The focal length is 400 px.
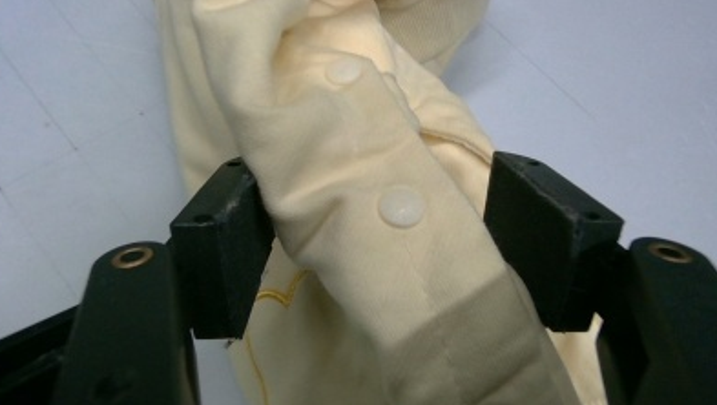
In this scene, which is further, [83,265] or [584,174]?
[584,174]

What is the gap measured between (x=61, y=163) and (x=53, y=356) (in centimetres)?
12.8

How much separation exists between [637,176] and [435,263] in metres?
0.187

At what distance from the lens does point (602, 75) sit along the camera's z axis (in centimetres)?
22.6

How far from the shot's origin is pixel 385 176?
8.0 cm

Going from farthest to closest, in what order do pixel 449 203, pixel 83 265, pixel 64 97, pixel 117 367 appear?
pixel 64 97, pixel 83 265, pixel 449 203, pixel 117 367

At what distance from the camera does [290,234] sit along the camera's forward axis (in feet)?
0.278

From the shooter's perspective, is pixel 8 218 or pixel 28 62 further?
pixel 28 62

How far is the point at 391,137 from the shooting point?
8.4 centimetres

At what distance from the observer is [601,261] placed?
2.93 inches

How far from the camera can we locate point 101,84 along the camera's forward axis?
0.583 feet

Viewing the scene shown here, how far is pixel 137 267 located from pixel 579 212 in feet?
0.269

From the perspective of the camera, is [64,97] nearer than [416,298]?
No

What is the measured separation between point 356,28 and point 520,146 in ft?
0.381

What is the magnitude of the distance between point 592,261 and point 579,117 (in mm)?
166

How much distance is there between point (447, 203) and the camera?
7.6cm

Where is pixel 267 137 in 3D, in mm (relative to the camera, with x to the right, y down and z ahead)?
(-19, -13, 83)

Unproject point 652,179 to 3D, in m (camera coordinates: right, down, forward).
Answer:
(0.153, -0.012, 0.204)

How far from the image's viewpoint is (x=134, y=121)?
0.174 meters

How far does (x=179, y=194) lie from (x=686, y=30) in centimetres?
31.4

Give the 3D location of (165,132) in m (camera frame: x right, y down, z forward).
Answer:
(-0.085, -0.031, 0.174)

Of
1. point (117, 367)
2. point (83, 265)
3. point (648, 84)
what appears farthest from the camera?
point (648, 84)

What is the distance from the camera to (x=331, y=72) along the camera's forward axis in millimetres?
92
